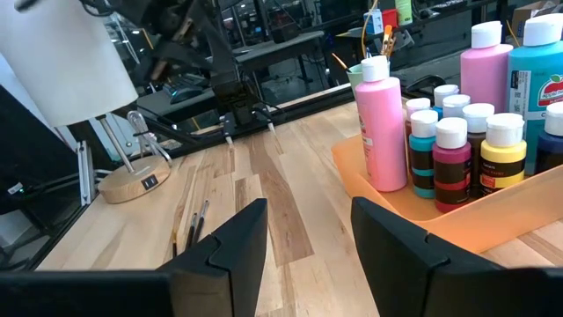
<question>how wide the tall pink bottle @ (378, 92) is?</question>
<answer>4.7 centimetres</answer>
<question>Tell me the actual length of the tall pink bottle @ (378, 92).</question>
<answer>16.4 centimetres</answer>
